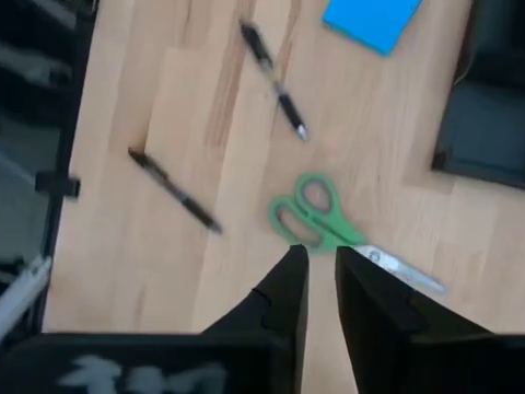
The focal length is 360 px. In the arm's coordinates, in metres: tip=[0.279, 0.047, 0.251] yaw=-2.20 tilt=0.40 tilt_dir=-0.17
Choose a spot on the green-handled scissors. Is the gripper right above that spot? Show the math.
Green-handled scissors: pixel (317, 217)
Going straight down, the gripper lands at: (342, 216)
Gap right in the picture ≈ -0.025 m
Gap up in the picture ≈ -0.001 m
Picture right, in the arm's axes = (cos(yaw), sin(yaw)) = (cos(-2.20), sin(-2.20)) = (-0.589, -0.808)
Picture up, in the arm's axes = (-sin(yaw), cos(yaw)) = (0.808, -0.589)
Move = gap right × picture right + gap up × picture up = -0.025 × (-0.589, -0.808) + (-0.001) × (0.808, -0.589) = (0.014, 0.021) m
New position = tip + move = (0.279, 0.047) + (0.014, 0.021) = (0.293, 0.068) m
Distance to move = √(0.014² + 0.021²) = 0.025 m
Lined up (within 0.02 m)? 0.025 ≥ 0.02, so no
